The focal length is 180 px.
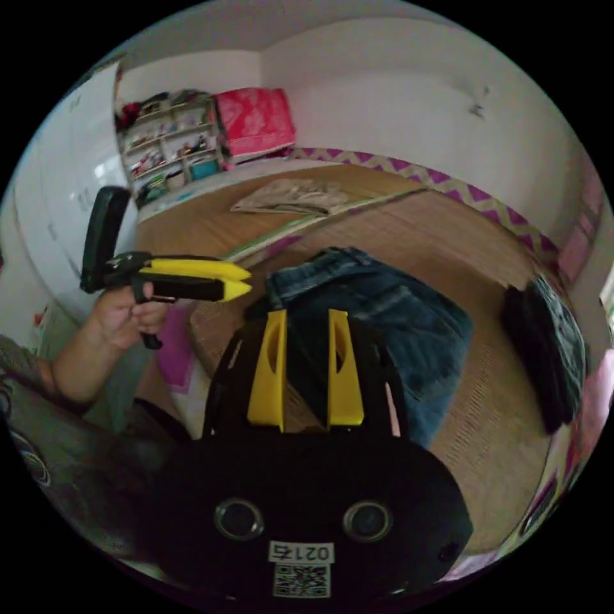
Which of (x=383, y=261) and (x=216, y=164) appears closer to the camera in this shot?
(x=383, y=261)

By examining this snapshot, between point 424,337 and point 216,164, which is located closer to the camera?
point 424,337

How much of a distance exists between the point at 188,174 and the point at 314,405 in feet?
11.60

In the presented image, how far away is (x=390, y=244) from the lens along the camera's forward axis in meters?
0.59

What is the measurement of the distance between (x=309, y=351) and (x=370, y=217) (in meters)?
0.71

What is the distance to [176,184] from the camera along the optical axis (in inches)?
80.12

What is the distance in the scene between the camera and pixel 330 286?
1.357 feet

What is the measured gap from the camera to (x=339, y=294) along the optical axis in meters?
0.40

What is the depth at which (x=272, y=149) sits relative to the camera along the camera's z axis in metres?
2.32

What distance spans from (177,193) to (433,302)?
2685 mm

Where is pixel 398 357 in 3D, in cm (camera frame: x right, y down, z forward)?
(17.6, 8.6, 30.1)

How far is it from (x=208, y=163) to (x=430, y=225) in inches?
130.92

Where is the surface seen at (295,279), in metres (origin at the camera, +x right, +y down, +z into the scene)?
(-0.019, -0.074, 0.428)

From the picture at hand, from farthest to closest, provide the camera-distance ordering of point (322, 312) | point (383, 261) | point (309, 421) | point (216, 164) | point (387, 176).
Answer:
1. point (216, 164)
2. point (387, 176)
3. point (383, 261)
4. point (322, 312)
5. point (309, 421)

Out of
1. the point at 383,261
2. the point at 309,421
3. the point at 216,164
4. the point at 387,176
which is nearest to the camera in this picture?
the point at 309,421

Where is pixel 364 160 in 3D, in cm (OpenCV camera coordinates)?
(87.0, -211.8, 196.3)

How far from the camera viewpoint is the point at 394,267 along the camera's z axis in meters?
0.50

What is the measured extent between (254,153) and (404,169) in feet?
7.49

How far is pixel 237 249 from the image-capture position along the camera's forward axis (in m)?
0.59

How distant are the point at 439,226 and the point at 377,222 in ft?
1.38

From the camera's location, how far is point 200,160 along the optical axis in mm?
2061

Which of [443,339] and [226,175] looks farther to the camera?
[226,175]

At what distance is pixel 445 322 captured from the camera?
349 millimetres
